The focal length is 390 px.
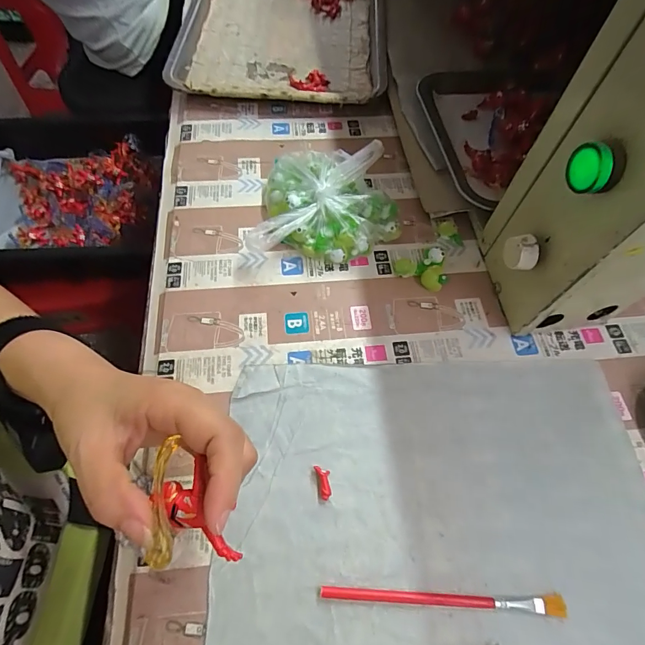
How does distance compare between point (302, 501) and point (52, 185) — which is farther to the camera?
point (52, 185)

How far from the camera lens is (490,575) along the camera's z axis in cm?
25.5

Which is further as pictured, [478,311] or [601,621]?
[478,311]

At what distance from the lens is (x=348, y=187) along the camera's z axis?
0.383 m

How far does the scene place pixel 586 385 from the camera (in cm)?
32.2

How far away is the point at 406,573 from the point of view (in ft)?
0.836

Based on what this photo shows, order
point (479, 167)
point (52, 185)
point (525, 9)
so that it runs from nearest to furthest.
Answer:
1. point (479, 167)
2. point (525, 9)
3. point (52, 185)

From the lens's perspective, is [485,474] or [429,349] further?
[429,349]

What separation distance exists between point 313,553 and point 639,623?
208 millimetres

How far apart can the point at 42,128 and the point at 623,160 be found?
2.805ft

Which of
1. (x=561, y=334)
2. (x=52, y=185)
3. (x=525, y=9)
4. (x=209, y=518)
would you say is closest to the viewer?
(x=209, y=518)

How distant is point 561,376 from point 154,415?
30.9 centimetres

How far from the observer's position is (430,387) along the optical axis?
0.316m

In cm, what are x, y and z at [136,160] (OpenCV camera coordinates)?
(-33.8, -29.6, 71.8)

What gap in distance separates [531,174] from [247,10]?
0.510 meters

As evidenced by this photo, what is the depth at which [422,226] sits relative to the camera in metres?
0.395

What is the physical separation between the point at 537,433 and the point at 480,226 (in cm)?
19.1

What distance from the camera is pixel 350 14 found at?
0.574 m

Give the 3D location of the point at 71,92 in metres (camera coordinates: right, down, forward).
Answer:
(-0.552, -0.507, 0.869)

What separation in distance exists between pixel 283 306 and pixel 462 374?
6.32 inches

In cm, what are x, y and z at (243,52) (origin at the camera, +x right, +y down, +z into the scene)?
(-10.4, -35.4, 51.6)

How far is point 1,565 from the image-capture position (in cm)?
21.7

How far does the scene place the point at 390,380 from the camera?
317mm
